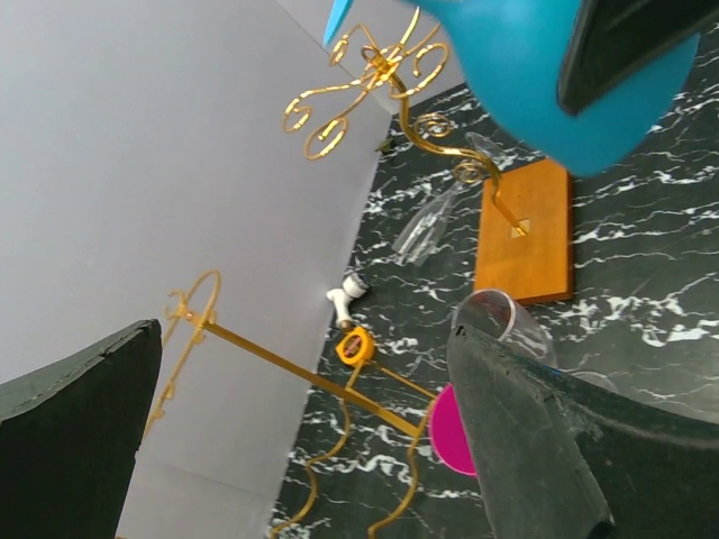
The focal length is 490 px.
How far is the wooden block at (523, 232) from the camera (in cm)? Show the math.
Actual size ≈ 12.3 cm
Edges: (479, 232), (571, 232)
Size in pixels = 571 - 479 = 92 px
Depth = focal length · actual size / size in pixels = 490 · 12.3 / 92 = 65.5 cm
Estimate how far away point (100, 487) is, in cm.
10.8
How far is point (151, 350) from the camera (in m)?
0.142
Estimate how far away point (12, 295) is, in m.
0.572
